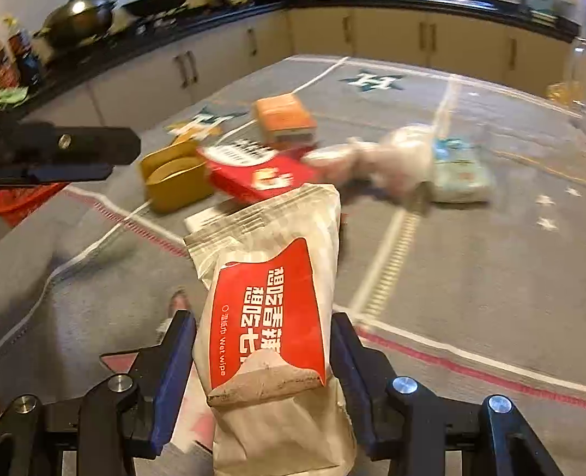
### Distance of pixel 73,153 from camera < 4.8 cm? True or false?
False.

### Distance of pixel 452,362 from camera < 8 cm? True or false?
False.

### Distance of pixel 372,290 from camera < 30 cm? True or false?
True.

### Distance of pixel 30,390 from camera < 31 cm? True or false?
True.

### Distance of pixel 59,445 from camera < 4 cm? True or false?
False.

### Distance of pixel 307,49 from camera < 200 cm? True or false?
True.

